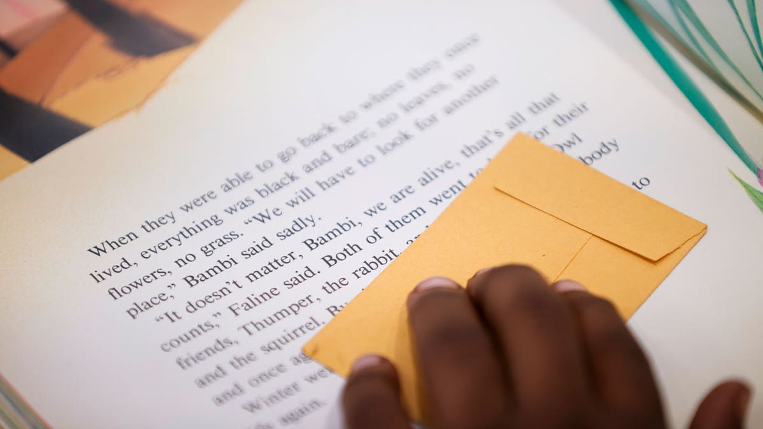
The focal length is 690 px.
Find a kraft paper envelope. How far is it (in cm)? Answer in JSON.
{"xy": [516, 232], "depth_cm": 17.0}
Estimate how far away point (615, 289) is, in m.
0.163
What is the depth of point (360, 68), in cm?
19.4
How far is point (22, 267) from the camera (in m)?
0.170
